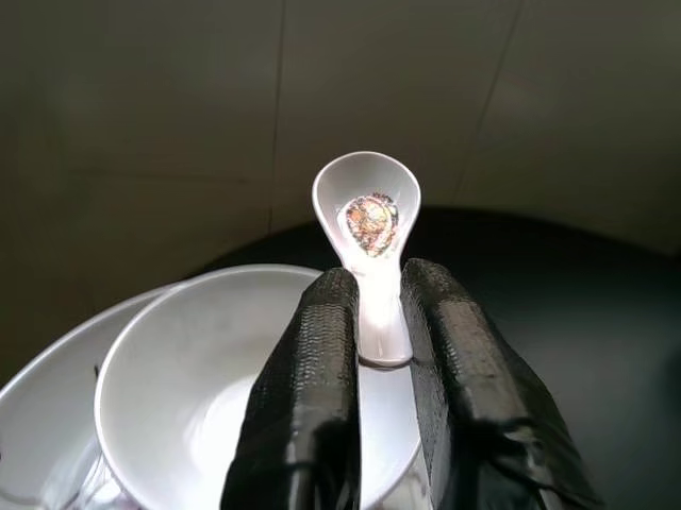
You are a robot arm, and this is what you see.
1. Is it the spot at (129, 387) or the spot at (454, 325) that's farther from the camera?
The spot at (129, 387), it's more distant.
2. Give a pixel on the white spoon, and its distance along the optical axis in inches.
(369, 218), 6.1 inches
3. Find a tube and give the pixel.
I don't see any tube in this image.
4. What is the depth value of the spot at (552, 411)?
That's 2.4 inches.
